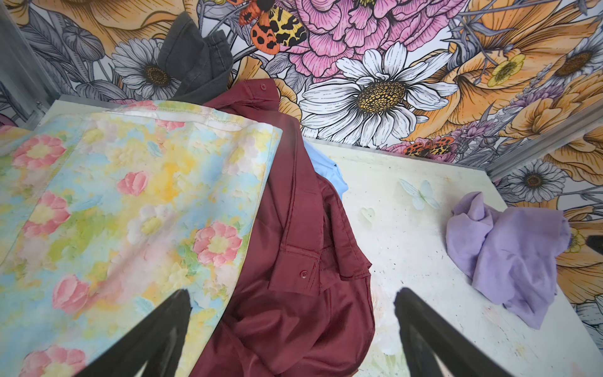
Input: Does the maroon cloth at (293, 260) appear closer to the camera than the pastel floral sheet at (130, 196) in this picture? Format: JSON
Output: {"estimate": false}
